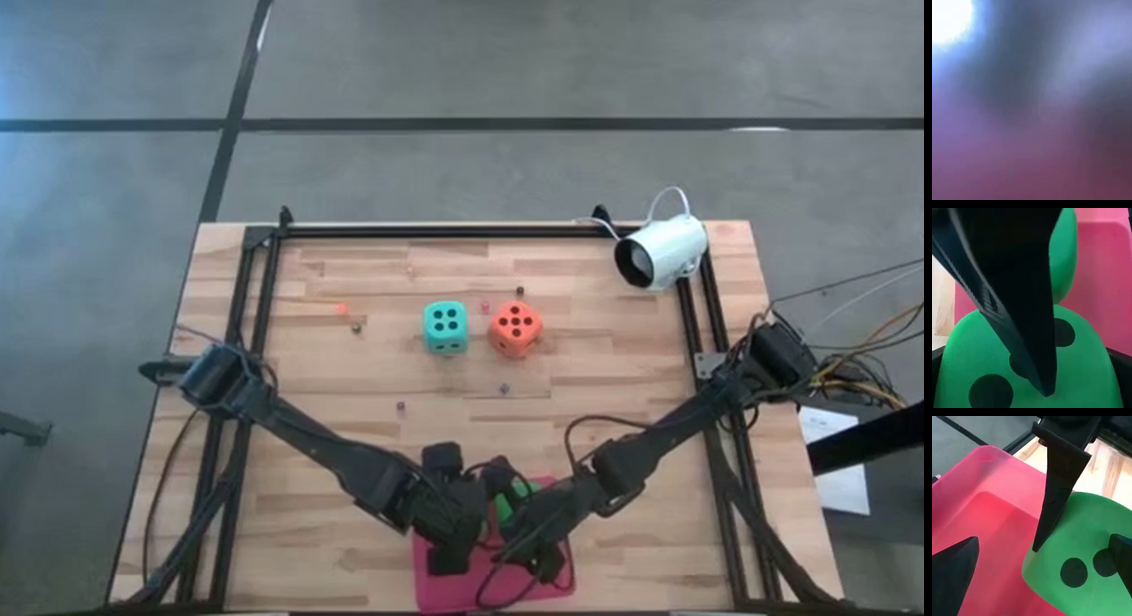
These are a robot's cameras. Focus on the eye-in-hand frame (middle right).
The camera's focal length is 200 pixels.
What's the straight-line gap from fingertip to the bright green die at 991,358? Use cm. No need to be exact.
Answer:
Approximately 3 centimetres.
